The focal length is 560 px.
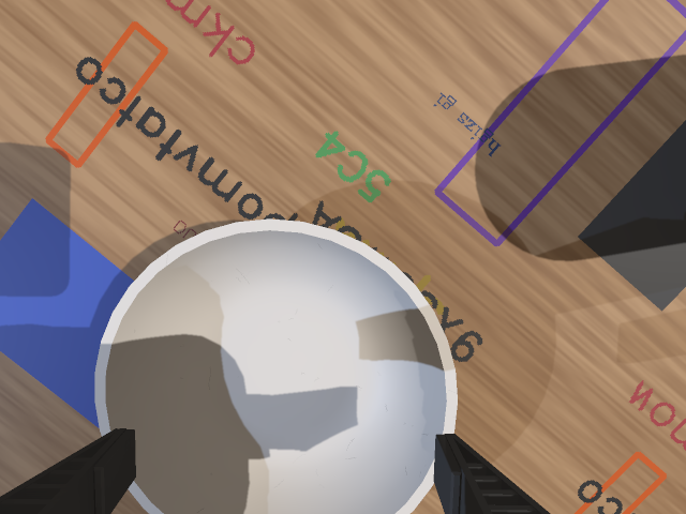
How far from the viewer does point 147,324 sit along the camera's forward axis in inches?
6.33

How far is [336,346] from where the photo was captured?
0.17 metres

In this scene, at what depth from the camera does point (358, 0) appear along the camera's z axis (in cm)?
16.3

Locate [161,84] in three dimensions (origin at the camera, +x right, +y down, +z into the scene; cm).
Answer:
(-5.5, -5.2, 16.8)

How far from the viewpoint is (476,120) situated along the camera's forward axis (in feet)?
0.55

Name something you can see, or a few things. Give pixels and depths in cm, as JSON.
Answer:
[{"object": "bowl", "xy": [277, 376], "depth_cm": 17.6}]

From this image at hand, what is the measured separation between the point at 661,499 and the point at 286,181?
6.26 inches

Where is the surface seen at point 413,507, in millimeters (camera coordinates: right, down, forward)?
(20, 70, 157)

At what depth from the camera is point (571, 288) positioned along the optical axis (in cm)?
17.3

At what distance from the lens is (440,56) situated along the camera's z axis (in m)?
0.17

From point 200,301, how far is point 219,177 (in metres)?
0.04

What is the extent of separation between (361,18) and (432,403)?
0.372ft

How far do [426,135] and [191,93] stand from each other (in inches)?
2.82

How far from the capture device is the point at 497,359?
17.7cm

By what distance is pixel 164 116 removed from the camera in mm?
170
